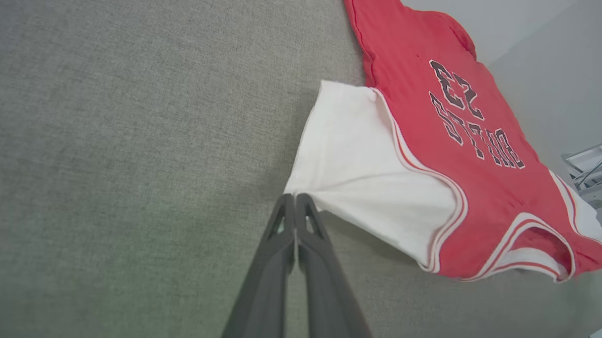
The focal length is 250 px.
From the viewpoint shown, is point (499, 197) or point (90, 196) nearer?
point (90, 196)

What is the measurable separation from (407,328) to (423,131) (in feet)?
0.52

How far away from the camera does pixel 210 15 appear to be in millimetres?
179

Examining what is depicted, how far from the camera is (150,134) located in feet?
0.45

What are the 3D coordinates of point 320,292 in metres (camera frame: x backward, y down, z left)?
(-0.063, 0.031, -0.005)

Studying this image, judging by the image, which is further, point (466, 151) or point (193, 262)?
point (466, 151)

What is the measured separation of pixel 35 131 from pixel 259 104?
0.12 meters

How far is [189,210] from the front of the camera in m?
0.14

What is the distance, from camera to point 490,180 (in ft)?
0.79

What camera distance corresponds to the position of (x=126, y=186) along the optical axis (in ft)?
0.41

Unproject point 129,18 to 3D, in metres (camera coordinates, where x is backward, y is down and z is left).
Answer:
(-0.151, -0.098, 0.111)

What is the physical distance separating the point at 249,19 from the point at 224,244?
171 millimetres

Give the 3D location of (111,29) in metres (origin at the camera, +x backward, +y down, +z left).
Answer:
(-0.144, -0.086, 0.117)

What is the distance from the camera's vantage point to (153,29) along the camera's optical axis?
0.509 ft

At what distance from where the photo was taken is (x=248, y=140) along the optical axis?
0.520 feet

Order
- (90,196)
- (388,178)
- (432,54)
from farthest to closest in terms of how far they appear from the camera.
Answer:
(432,54) > (388,178) > (90,196)

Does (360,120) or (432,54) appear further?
(432,54)

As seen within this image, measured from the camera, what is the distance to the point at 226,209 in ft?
0.47

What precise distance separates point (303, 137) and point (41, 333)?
0.521ft

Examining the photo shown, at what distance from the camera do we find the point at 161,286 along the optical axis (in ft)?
0.41

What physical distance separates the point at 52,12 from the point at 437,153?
0.962 ft

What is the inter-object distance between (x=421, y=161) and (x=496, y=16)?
0.68m

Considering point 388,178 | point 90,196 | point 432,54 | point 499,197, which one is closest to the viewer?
point 90,196
